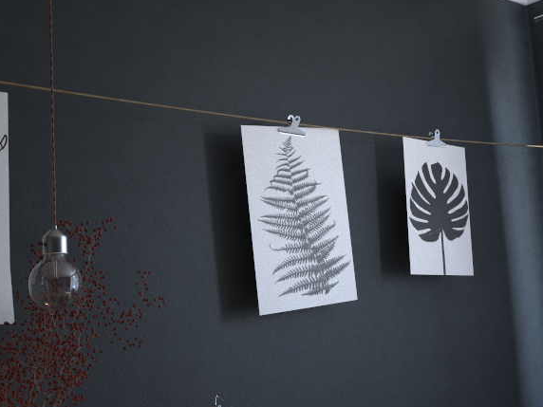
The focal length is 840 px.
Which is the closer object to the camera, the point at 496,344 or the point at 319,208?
the point at 319,208

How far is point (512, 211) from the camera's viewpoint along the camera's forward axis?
4.01 metres

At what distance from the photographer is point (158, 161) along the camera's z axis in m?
2.82

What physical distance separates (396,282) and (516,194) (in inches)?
39.5

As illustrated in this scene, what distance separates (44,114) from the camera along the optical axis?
8.52ft

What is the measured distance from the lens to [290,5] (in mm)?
3298

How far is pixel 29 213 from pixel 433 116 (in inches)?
75.9

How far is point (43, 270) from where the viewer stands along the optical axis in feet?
6.00

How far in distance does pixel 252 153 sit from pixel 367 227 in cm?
68

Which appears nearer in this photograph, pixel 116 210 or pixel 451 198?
pixel 116 210

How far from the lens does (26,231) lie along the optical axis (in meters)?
2.51

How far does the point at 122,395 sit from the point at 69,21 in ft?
3.84

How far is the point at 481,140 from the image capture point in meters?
3.95

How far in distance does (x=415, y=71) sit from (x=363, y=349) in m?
1.28

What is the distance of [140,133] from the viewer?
2795 mm

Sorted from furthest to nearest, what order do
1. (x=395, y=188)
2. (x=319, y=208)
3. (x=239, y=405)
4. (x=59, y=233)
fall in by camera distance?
(x=395, y=188) > (x=319, y=208) > (x=239, y=405) > (x=59, y=233)

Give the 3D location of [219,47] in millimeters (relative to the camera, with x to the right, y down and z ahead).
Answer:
(-184, -560, 3048)

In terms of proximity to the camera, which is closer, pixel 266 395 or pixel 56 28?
pixel 56 28

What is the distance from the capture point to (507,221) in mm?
3977

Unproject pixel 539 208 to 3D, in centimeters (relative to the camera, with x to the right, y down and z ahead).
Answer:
(136, 2, 416)

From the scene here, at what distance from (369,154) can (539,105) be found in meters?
1.32

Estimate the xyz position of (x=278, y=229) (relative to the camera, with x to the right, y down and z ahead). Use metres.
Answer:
(0.03, 0.09, 2.97)

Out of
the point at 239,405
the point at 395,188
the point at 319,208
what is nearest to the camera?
the point at 239,405
